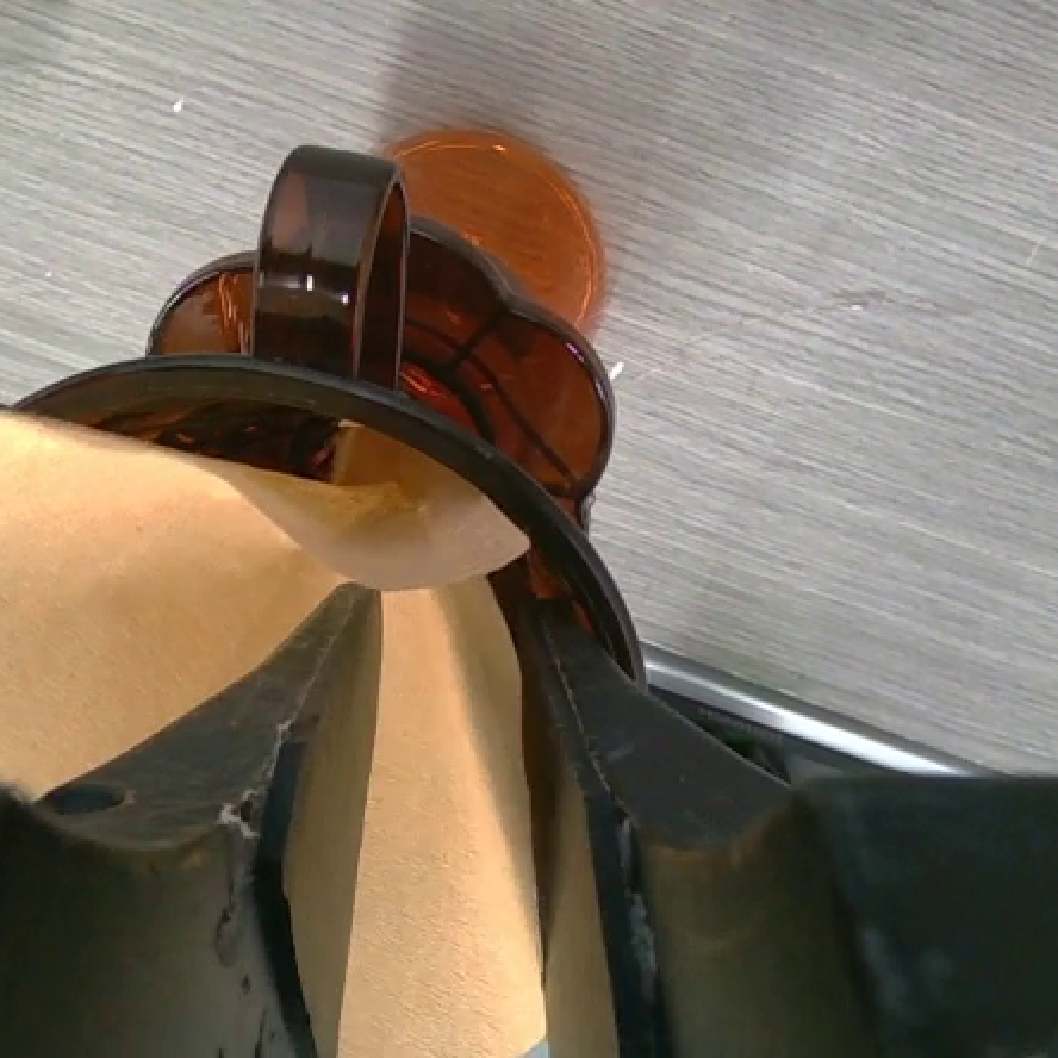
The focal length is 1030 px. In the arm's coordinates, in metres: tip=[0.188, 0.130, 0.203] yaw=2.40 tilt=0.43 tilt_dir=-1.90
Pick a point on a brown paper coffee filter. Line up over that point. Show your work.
Brown paper coffee filter: at (55, 570)
Where the gripper would land: (444, 605)
Gap right in the image ≈ -0.039 m
Gap up in the image ≈ 0.022 m
Image right, in the arm's axes = (cos(yaw), sin(yaw)) = (cos(2.40), sin(2.40)) = (-0.737, 0.675)
Image up, in the arm's axes = (-sin(yaw), cos(yaw)) = (-0.675, -0.737)
Move = gap right * image right + gap up * image up = -0.039 * (-0.737, 0.675) + 0.022 * (-0.675, -0.737) = (0.014, -0.043) m
New position = tip + move = (0.188, 0.130) + (0.014, -0.043) = (0.202, 0.087) m
Length of the move = sqrt(0.014^2 + (-0.043)^2) = 0.045 m
Lined up to begin with (within 0.02 m)? 0.045 >= 0.02, so no
